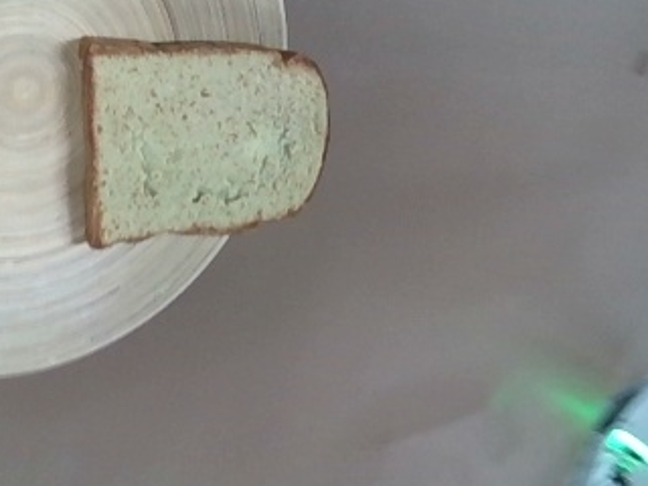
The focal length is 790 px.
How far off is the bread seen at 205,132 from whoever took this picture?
about 44.0 cm
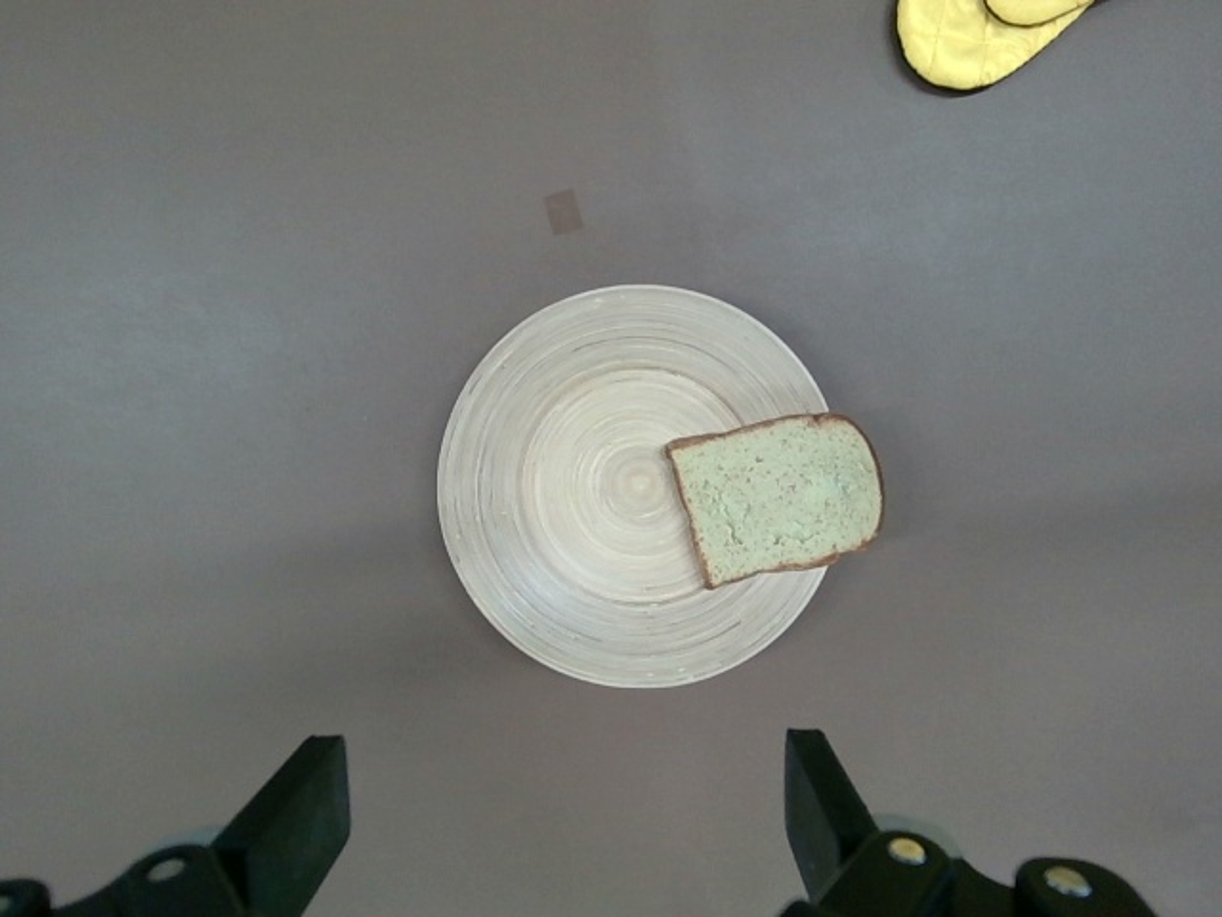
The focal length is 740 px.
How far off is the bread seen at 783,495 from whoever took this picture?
about 53.0 cm
